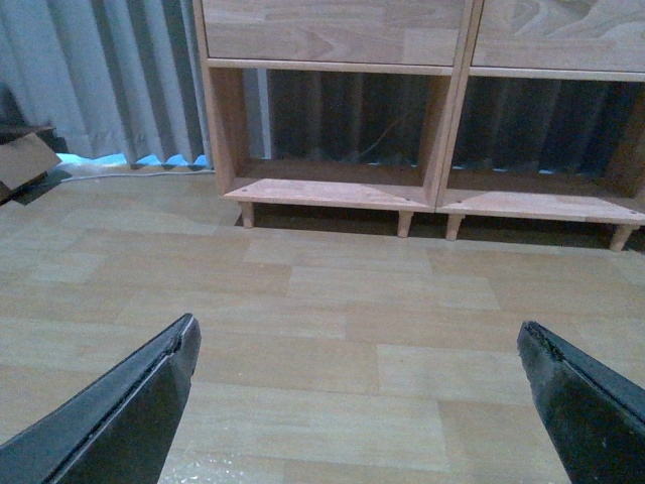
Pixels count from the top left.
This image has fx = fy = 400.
From the camera, how far is the floor seen at (332, 304)?
A: 155.4 cm
B: 264.3 cm
C: 91.4 cm
Answer:
C
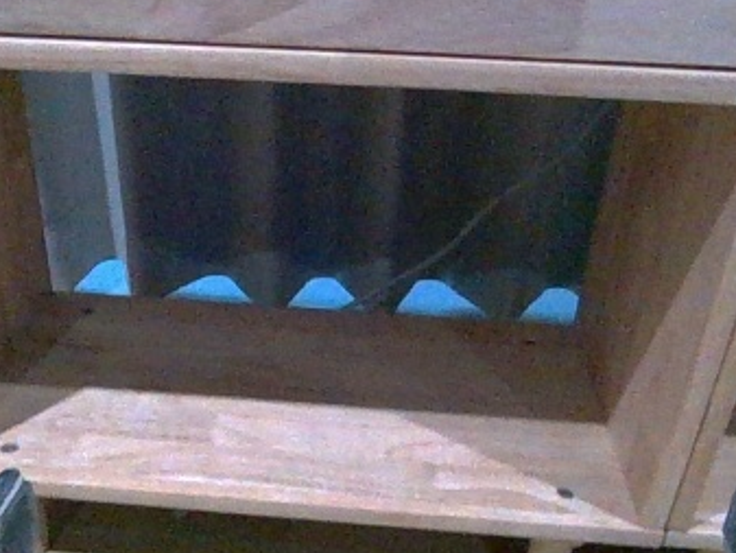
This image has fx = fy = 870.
From the camera, how far is the spot at (389, 414)?
A: 47.7 cm
B: 77.9 cm
Answer:
B
